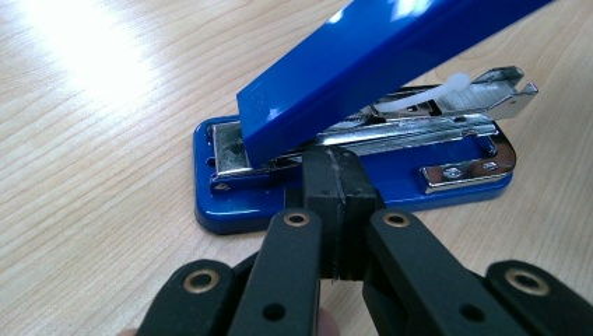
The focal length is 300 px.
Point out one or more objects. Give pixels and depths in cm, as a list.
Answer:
- metal magazine (425,122): 11.5 cm

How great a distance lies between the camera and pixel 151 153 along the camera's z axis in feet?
0.423

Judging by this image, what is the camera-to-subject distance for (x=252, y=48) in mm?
176

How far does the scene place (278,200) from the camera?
0.360ft

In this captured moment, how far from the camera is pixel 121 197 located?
11.6 cm

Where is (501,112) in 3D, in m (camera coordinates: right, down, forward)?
(0.082, -0.022, 0.121)

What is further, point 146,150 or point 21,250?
point 146,150

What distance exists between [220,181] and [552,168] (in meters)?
0.153

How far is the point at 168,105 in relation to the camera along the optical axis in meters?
0.145

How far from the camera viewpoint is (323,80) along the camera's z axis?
0.267 feet

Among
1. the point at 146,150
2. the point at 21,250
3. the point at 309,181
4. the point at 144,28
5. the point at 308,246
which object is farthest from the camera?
the point at 144,28

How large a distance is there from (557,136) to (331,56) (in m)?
0.145

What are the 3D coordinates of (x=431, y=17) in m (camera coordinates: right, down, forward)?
(0.030, -0.034, 0.067)

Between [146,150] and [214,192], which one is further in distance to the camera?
[146,150]

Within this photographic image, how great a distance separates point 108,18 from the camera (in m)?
0.179

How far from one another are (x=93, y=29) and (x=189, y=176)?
121mm

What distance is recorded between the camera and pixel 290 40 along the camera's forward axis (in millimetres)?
183

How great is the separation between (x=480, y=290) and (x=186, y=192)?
0.106 meters
